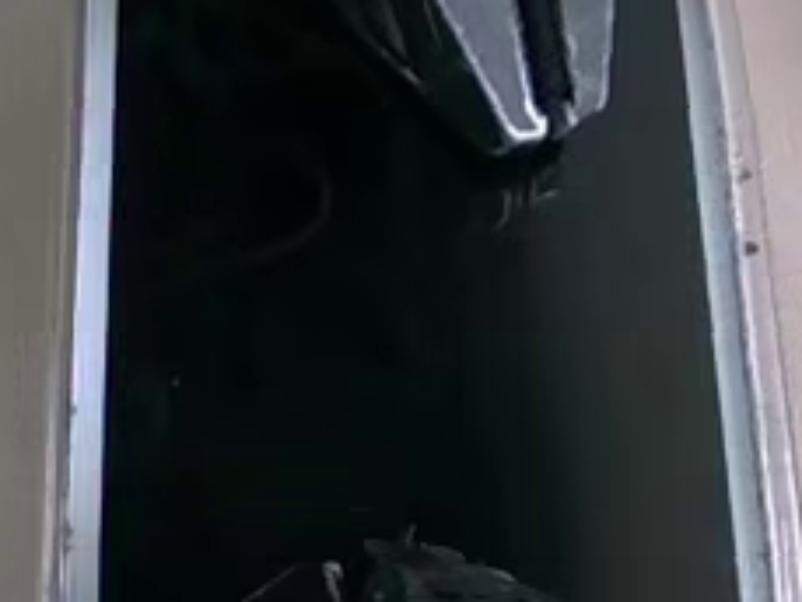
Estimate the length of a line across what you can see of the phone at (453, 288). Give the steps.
Physical span: about 6.0 cm
Opposite edges: (63, 277), (766, 297)
Span in the image = sqrt((766 - 63)^2 + (297 - 277)^2) = 703 px
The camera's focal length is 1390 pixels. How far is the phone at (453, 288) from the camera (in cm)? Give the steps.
Distance = focal length * physical span / span in the image = 1390 * 6.0 / 703 = 11.9 cm
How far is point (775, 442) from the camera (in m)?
0.114
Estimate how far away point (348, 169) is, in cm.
12.1
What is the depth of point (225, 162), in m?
0.122
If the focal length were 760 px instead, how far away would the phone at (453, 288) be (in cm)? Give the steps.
Distance = focal length * physical span / span in the image = 760 * 6.0 / 703 = 6.5 cm
